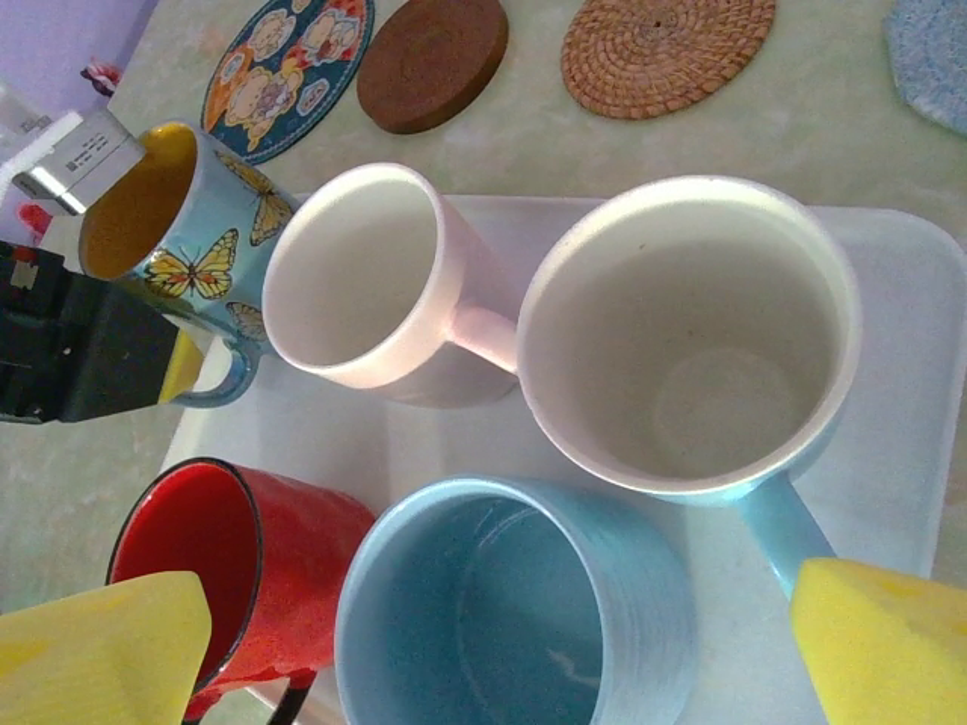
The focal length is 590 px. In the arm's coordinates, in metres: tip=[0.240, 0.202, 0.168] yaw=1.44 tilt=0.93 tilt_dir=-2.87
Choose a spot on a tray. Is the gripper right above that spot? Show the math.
Tray: pixel (874, 487)
Going straight down, the gripper lands at: (645, 598)
Gap right in the picture ≈ 0.066 m
Gap up in the picture ≈ 0.034 m
Picture right, in the arm's axes = (cos(yaw), sin(yaw)) = (cos(1.44), sin(1.44)) = (0.130, 0.991)
Picture up, in the arm's axes = (-sin(yaw), cos(yaw)) = (-0.991, 0.130)
Move = gap right × picture right + gap up × picture up = 0.066 × (0.130, 0.991) + 0.034 × (-0.991, 0.130) = (-0.025, 0.070) m
New position = tip + move = (0.240, 0.202) + (-0.025, 0.070) = (0.215, 0.272) m
Length of the move = √((-0.025)² + 0.070²) = 0.074 m
Lined up (within 0.02 m)? 0.074 ≥ 0.02, so no
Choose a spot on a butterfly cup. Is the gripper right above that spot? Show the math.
Butterfly cup: pixel (183, 233)
Going straight down, the gripper lands at: (645, 598)
Gap right in the picture ≈ -0.163 m
Gap up in the picture ≈ 0.147 m
Picture right, in the arm's axes = (cos(yaw), sin(yaw)) = (cos(1.44), sin(1.44)) = (0.130, 0.991)
Picture up, in the arm's axes = (-sin(yaw), cos(yaw)) = (-0.991, 0.130)
Move = gap right × picture right + gap up × picture up = -0.163 × (0.130, 0.991) + 0.147 × (-0.991, 0.130) = (-0.167, -0.142) m
New position = tip + move = (0.240, 0.202) + (-0.167, -0.142) = (0.073, 0.060) m
Length of the move = √((-0.167)² + (-0.142)²) = 0.219 m
Lined up (within 0.02 m)? 0.219 ≥ 0.02, so no
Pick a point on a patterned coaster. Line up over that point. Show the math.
Patterned coaster: pixel (639, 59)
Going straight down, the gripper lands at: (645, 598)
Gap right in the picture ≈ 0.016 m
Gap up in the picture ≈ 0.257 m
Picture right, in the arm's axes = (cos(yaw), sin(yaw)) = (cos(1.44), sin(1.44)) = (0.130, 0.991)
Picture up, in the arm's axes = (-sin(yaw), cos(yaw)) = (-0.991, 0.130)
Move = gap right × picture right + gap up × picture up = 0.016 × (0.130, 0.991) + 0.257 × (-0.991, 0.130) = (-0.253, 0.049) m
New position = tip + move = (0.240, 0.202) + (-0.253, 0.049) = (-0.013, 0.251) m
Length of the move = √((-0.253)² + 0.049²) = 0.258 m
Lined up before the move (within 0.02 m)? 0.258 ≥ 0.02, so no
